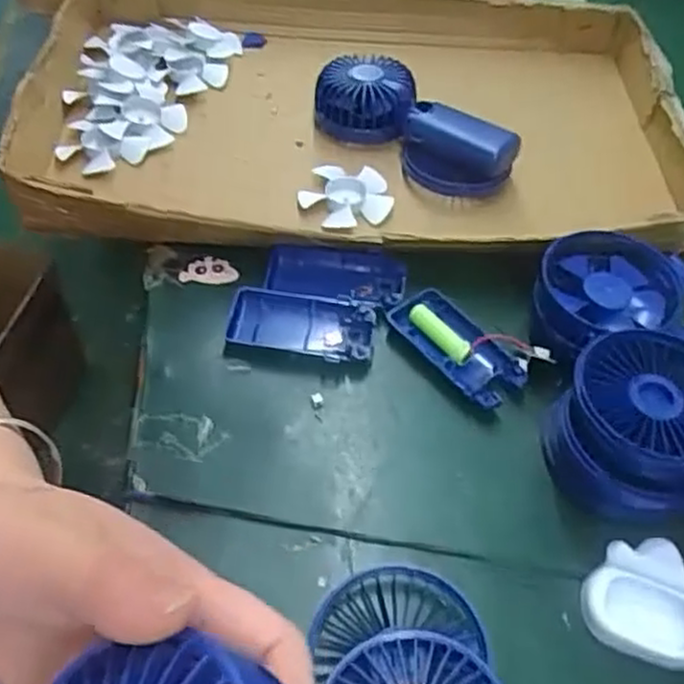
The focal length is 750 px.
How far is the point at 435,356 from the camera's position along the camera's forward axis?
48.9 centimetres

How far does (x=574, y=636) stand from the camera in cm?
39.5

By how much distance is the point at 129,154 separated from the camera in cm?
58.5

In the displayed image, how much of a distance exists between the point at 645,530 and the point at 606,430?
6.3 centimetres

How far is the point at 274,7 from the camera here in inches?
27.74

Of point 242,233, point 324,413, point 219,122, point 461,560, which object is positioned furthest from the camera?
point 219,122

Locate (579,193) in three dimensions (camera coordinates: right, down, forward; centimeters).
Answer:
(21.3, -13.3, 66.1)

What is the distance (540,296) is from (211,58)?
0.371 metres

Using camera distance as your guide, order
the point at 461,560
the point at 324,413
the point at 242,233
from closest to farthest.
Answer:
the point at 461,560 < the point at 324,413 < the point at 242,233

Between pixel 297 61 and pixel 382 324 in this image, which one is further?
pixel 297 61

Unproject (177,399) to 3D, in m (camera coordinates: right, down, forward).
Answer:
(-0.100, 0.035, 0.469)

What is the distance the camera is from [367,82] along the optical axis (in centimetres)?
60.7

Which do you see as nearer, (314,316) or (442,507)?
(442,507)

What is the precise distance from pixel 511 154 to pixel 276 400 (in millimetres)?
274

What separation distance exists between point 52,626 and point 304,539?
19.7 cm

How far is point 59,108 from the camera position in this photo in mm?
614

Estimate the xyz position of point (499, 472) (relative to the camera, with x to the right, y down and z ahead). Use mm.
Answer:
(92, 76, 446)

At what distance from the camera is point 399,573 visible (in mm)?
403

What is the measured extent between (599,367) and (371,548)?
0.523 ft

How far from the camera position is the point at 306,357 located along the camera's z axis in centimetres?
48.3

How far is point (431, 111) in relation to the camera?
59.4 centimetres

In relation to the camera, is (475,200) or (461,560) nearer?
(461,560)

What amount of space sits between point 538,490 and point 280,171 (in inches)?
12.82
